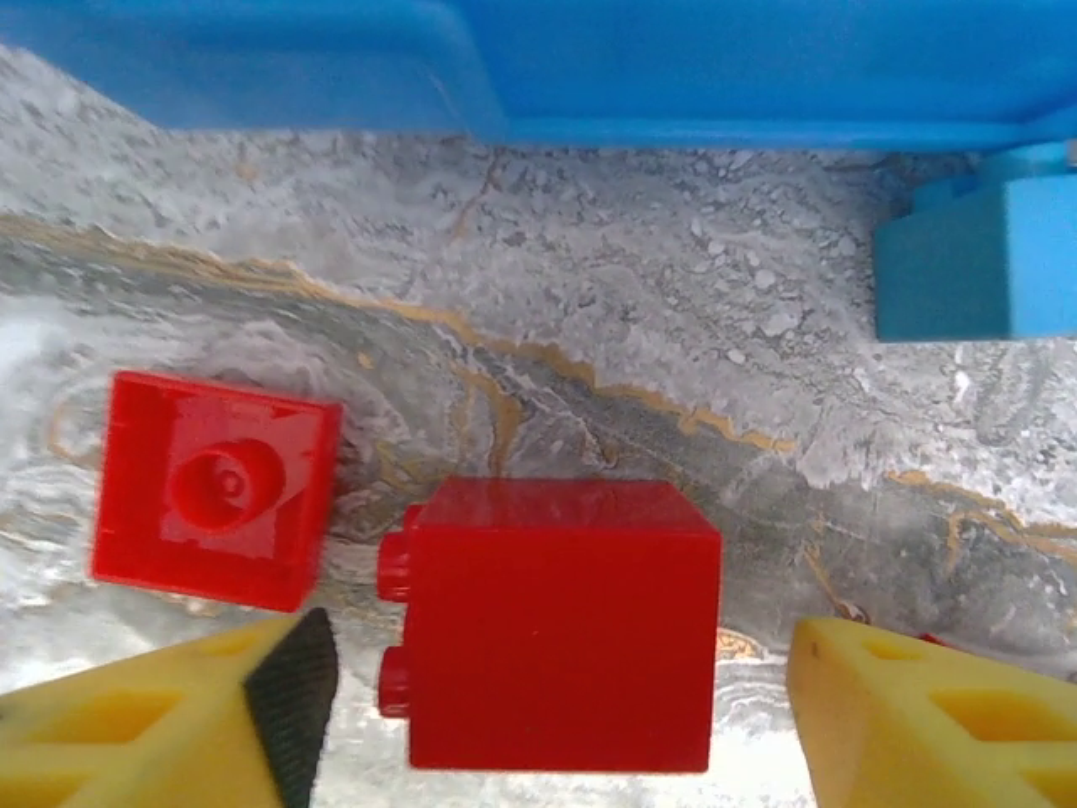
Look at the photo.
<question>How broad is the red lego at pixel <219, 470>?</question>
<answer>3.2 cm</answer>
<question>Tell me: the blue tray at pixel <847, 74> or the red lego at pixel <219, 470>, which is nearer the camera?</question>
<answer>That's the blue tray.</answer>
